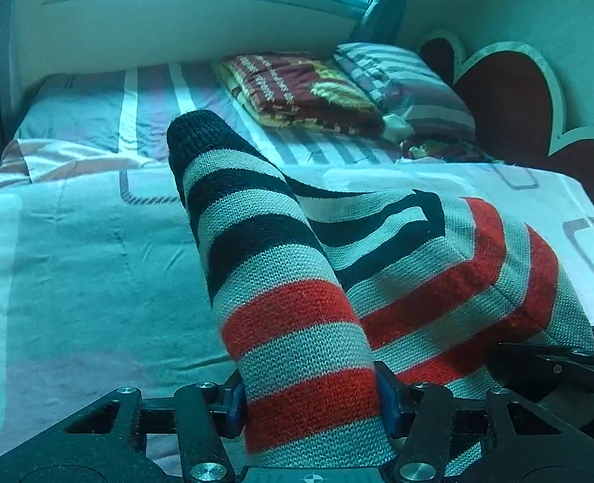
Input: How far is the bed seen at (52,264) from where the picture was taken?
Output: 0.23 m
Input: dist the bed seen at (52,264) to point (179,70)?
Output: 1.48 m
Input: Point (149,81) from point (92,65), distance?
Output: 0.35 m
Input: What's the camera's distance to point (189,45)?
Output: 1.45 m
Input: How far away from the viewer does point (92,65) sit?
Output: 1.27 m
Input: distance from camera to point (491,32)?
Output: 1.40 m
